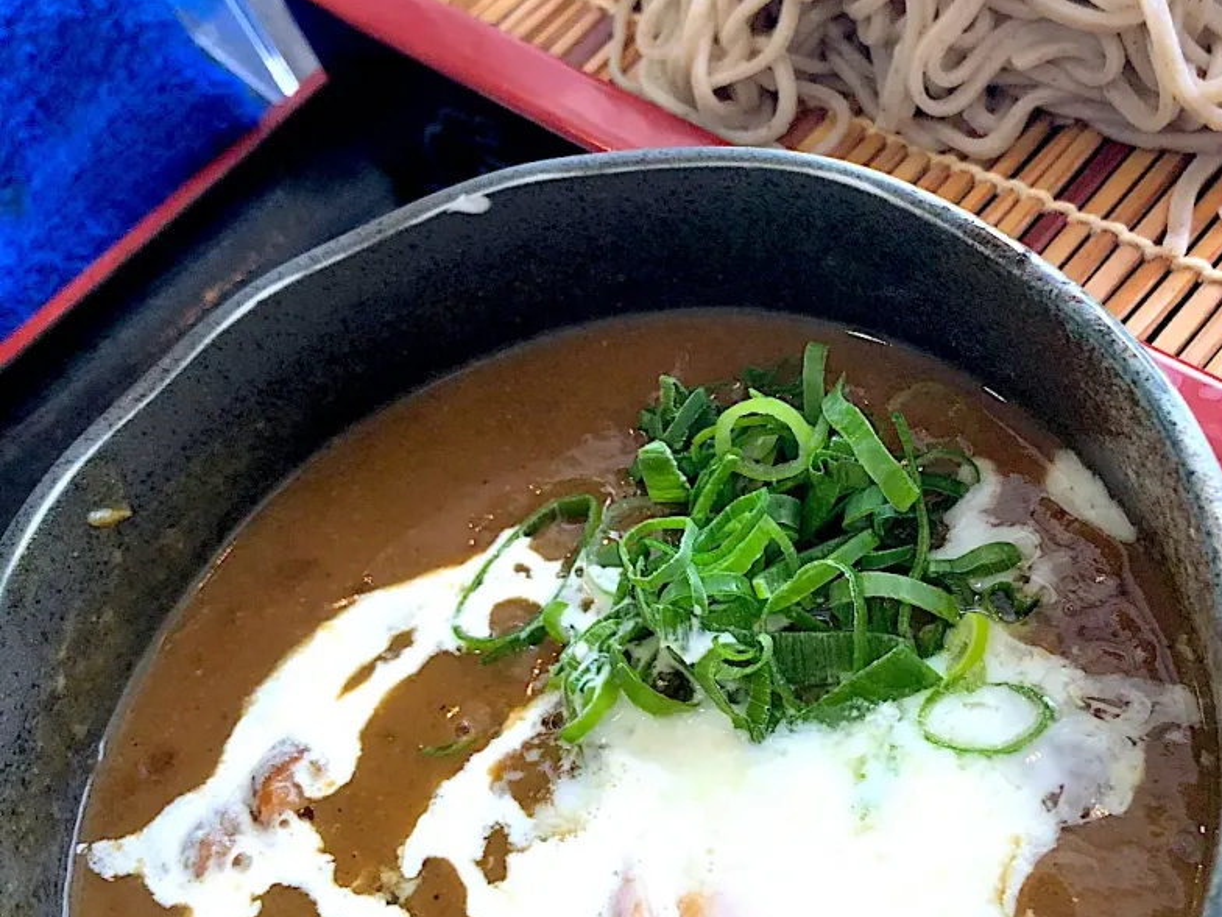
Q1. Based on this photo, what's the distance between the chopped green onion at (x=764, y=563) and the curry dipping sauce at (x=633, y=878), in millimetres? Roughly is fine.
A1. around 39 mm

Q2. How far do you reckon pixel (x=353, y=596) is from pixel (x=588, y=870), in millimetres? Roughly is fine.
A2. around 49 mm

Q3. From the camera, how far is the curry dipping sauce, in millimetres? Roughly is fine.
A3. around 226 mm

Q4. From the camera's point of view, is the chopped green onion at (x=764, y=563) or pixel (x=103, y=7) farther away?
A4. pixel (x=103, y=7)

